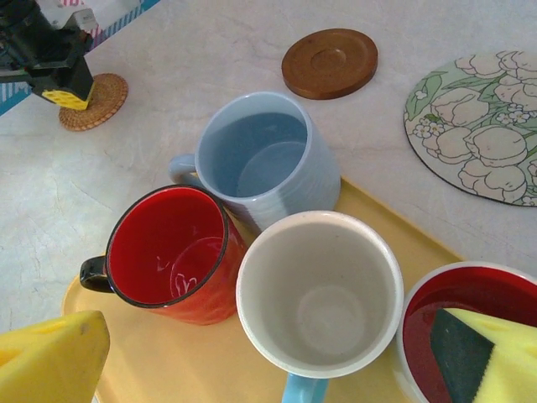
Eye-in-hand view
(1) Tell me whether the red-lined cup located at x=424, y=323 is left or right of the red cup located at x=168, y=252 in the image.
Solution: right
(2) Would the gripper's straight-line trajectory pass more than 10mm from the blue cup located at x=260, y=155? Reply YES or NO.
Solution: YES
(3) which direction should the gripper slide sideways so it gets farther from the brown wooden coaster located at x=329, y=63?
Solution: left
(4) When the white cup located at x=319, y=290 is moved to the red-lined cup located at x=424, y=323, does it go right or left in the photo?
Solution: right
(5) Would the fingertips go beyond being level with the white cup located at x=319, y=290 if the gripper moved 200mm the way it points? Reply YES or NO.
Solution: YES
